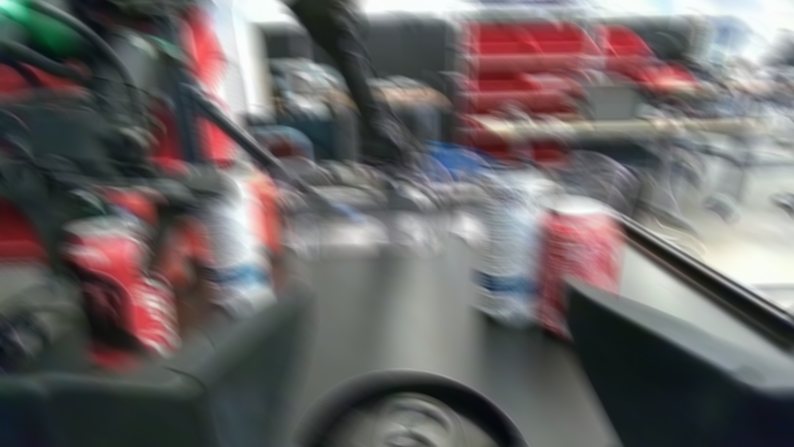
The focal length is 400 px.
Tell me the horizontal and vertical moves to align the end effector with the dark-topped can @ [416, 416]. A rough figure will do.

Left by 6 mm, down by 30 mm.

